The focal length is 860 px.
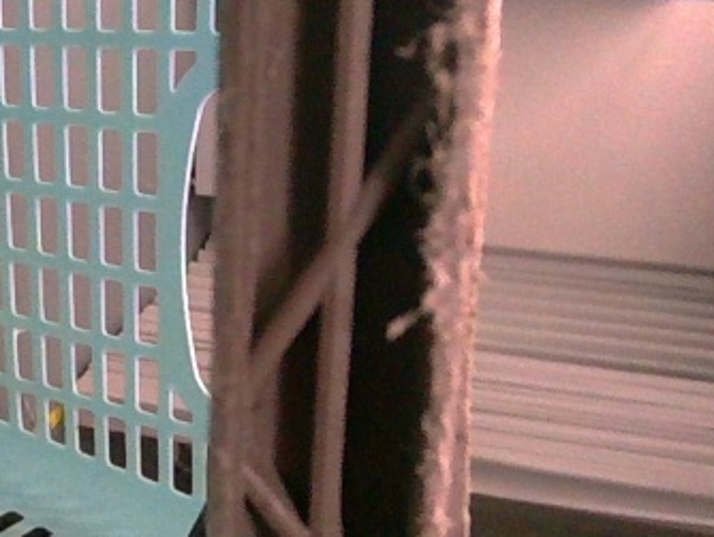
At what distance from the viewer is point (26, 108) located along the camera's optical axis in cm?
31.8

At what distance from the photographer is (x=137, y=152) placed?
11.77 inches

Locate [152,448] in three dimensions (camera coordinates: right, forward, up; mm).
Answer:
(-81, 330, -71)

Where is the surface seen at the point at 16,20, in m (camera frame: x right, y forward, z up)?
(-0.128, 0.308, 0.094)

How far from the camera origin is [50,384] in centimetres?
34.4

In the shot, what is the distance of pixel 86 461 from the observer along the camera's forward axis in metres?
0.34

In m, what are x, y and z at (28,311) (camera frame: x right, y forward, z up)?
(-0.137, 0.343, -0.018)

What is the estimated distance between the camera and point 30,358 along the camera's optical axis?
0.35m

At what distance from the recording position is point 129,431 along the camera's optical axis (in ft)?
1.07

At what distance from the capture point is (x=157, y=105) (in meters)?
0.28

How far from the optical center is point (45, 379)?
1.131 feet

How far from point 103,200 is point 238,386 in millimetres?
258

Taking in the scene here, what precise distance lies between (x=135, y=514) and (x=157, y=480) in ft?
0.05

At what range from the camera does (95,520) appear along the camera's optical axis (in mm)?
325
